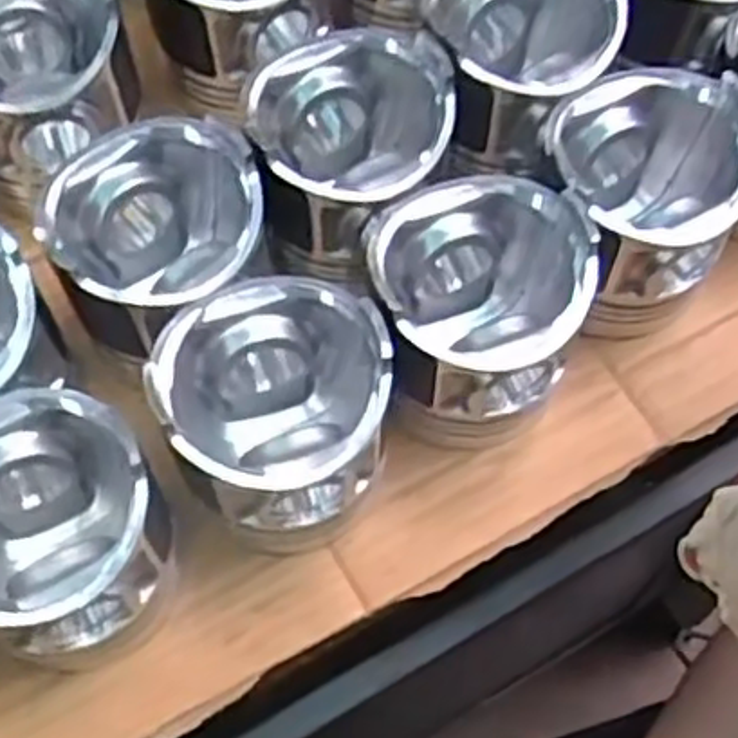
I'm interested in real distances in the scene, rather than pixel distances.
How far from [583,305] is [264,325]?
0.12 meters

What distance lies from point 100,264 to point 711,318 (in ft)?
0.86

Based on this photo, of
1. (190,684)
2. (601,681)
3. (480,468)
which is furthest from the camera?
(601,681)

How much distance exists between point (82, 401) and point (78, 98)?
0.470 feet

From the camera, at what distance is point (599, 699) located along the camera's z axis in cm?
113.1

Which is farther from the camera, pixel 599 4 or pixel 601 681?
pixel 601 681

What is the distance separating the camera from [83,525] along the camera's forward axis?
41.1cm

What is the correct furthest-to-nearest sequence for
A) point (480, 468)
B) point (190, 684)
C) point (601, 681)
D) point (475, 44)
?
point (601, 681) → point (475, 44) → point (480, 468) → point (190, 684)

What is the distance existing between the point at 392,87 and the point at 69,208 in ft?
0.47

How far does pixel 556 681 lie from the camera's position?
1.12m

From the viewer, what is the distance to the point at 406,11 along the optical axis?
0.51 m

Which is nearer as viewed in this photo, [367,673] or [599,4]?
[599,4]

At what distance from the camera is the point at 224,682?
39.8 centimetres

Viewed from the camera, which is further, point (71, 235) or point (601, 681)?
point (601, 681)

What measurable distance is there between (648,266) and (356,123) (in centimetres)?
13.7

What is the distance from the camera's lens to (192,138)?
425 millimetres

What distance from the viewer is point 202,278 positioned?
40.1 cm

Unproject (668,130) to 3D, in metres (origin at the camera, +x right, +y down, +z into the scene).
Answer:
(0.124, -0.098, 0.448)

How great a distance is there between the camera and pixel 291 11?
47.4 centimetres

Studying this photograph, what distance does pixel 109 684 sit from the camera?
0.40 m

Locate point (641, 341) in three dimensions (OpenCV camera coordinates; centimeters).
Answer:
(11.9, -1.2, 46.5)

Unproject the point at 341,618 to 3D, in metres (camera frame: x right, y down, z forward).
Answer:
(-0.011, 0.097, 0.409)

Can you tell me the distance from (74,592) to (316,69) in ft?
0.75
